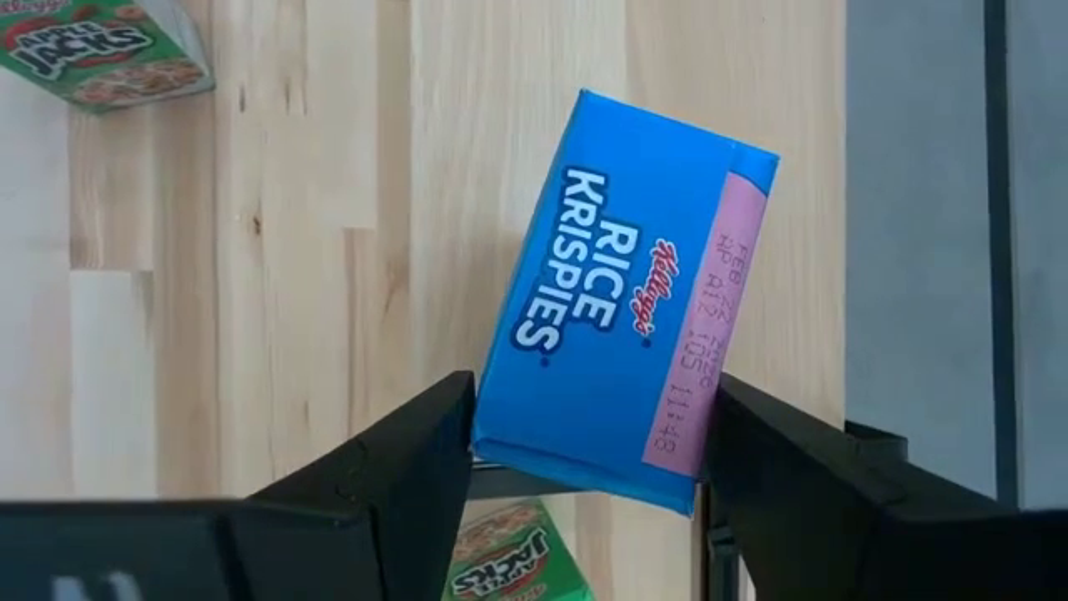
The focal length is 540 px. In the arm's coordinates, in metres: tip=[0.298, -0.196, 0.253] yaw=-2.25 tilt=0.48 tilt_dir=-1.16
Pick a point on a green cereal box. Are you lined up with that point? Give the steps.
Green cereal box: pixel (109, 52)
Going straight down, the gripper lands at: (593, 397)
Gap right in the picture ≈ -0.184 m
Gap up in the picture ≈ 0.151 m
Picture right, in the arm's axes = (cos(yaw), sin(yaw)) = (cos(-2.25), sin(-2.25)) = (-0.628, -0.778)
Picture up, in the arm's axes = (-sin(yaw), cos(yaw)) = (0.778, -0.628)
Move = gap right × picture right + gap up × picture up = -0.184 × (-0.628, -0.778) + 0.151 × (0.778, -0.628) = (0.233, 0.048) m
Goal = tip + move = (0.298, -0.196) + (0.233, 0.048) = (0.531, -0.148) m
Length of the move = √(0.233² + 0.048²) = 0.238 m
Lined up (within 0.02 m)? 0.238 ≥ 0.02, so no
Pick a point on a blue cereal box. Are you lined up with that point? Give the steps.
Blue cereal box: pixel (636, 257)
Going straight down, the gripper lands at: (593, 397)
Gap right in the picture ≈ 0.002 m
Gap up in the picture ≈ 0.026 m
Picture right, in the arm's axes = (cos(yaw), sin(yaw)) = (cos(-2.25), sin(-2.25)) = (-0.628, -0.778)
Picture up, in the arm's axes = (-sin(yaw), cos(yaw)) = (0.778, -0.628)
Move = gap right × picture right + gap up × picture up = 0.002 × (-0.628, -0.778) + 0.026 × (0.778, -0.628) = (0.019, -0.018) m
Goal = tip + move = (0.298, -0.196) + (0.019, -0.018) = (0.317, -0.214) m
Length of the move = √(0.019² + (-0.018)²) = 0.026 m
Lined up (within 0.02 m)? 0.026 ≥ 0.02, so no
